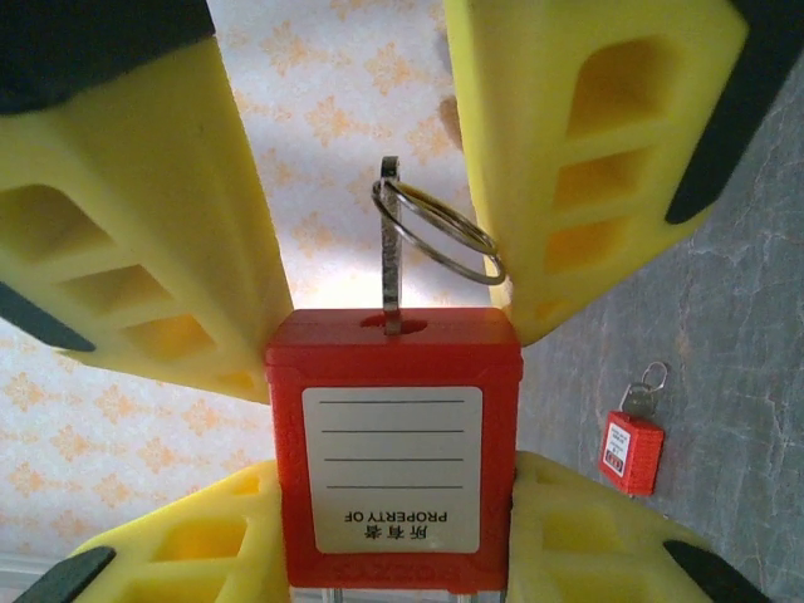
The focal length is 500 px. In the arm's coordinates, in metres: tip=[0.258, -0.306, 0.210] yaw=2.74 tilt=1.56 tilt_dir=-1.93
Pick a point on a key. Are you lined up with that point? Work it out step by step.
Key: at (391, 250)
Spot straight below the gripper: right of the picture
Gap right in the picture ≈ 0.045 m, ignoring height (the point only appears left of the landing spot because of the viewpoint)
Gap up in the picture ≈ 0.003 m
Picture right, in the arm's axes = (cos(yaw), sin(yaw)) = (cos(2.74), sin(2.74)) = (-0.920, 0.391)
Picture up, in the arm's axes = (-sin(yaw), cos(yaw)) = (-0.391, -0.920)
Move = gap right * picture right + gap up * picture up = 0.045 * (-0.920, 0.391) + 0.003 * (-0.391, -0.920) = (-0.043, 0.015) m
Goal = tip + move = (0.258, -0.306) + (-0.043, 0.015) = (0.215, -0.291) m
Distance to move = sqrt((-0.043)^2 + 0.015^2) = 0.046 m
Lined up (within 0.02 m)? 0.046 >= 0.02, so no
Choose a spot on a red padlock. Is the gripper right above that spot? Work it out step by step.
Red padlock: at (391, 440)
Spot straight below the gripper: right of the picture
Gap right in the picture ≈ 0.022 m, ignoring height (the point only appears left of the landing spot because of the viewpoint)
Gap up in the picture ≈ -0.010 m
Picture right, in the arm's axes = (cos(yaw), sin(yaw)) = (cos(2.74), sin(2.74)) = (-0.920, 0.391)
Picture up, in the arm's axes = (-sin(yaw), cos(yaw)) = (-0.391, -0.920)
Move = gap right * picture right + gap up * picture up = 0.022 * (-0.920, 0.391) + (-0.010) * (-0.391, -0.920) = (-0.016, 0.018) m
Goal = tip + move = (0.258, -0.306) + (-0.016, 0.018) = (0.242, -0.288) m
Distance to move = sqrt((-0.016)^2 + 0.018^2) = 0.024 m
Lined up (within 0.02 m)? 0.024 >= 0.02, so no
